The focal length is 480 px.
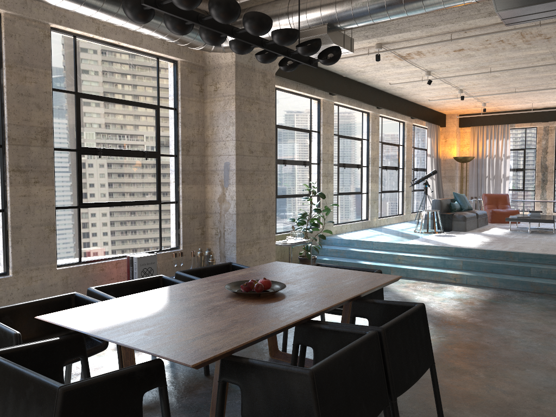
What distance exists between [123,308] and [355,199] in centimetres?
836

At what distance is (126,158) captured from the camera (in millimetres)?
5845

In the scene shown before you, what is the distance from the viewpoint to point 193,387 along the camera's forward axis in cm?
362

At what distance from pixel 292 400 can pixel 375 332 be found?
69 centimetres

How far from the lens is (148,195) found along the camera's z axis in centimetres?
613

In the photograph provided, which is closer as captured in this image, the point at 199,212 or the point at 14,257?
the point at 14,257

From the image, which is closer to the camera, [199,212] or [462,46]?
[199,212]

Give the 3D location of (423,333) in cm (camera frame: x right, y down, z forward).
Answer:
(93, 80, 309)

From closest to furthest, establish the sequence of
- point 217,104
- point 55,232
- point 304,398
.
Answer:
point 304,398 → point 55,232 → point 217,104

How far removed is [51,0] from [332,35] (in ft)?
9.13

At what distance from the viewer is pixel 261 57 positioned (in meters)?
3.75

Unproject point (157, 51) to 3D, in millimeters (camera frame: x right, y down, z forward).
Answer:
(-1507, -1954, 6005)

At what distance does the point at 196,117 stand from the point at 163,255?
1.96 meters

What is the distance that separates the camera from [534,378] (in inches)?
148

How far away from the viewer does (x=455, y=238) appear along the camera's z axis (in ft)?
30.2

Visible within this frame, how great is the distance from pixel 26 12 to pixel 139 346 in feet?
12.9

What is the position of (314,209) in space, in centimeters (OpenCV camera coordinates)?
(61, 2, 811)

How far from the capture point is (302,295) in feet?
10.9

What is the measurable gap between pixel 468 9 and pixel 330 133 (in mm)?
4845

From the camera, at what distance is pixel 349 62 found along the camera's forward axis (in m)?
8.59

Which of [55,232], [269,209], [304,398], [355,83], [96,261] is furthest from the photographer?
[355,83]

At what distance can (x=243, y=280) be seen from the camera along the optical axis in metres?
3.61
